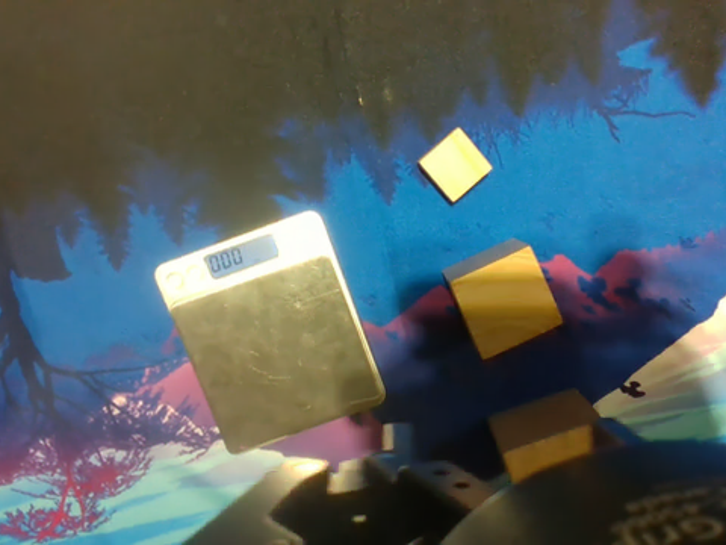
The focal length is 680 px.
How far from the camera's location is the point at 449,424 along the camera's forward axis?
1.426ft

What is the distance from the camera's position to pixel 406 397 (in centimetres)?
43.2

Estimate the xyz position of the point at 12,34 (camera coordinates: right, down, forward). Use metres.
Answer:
(-0.203, -0.138, 0.405)

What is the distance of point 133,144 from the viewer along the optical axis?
41.3 cm

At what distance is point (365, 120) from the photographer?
40.8cm

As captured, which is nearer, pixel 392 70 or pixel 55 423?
pixel 392 70

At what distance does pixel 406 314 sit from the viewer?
424 millimetres

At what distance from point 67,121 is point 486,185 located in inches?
9.90

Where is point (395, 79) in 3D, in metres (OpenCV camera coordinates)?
(0.019, -0.114, 0.404)

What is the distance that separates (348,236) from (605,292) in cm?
16.3

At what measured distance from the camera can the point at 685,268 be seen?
41.8 cm

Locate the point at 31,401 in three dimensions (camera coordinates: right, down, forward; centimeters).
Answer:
(-20.8, 8.1, 43.7)

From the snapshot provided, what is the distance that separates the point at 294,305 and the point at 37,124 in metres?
0.184

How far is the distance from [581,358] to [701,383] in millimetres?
78

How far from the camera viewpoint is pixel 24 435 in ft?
1.444

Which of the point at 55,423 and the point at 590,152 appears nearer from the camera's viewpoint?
the point at 590,152

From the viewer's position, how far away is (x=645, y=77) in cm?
40.2

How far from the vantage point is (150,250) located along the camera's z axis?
421mm

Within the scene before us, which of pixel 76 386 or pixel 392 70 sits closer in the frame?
pixel 392 70

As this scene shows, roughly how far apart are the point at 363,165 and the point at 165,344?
0.165 metres

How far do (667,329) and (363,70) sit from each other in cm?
24.6
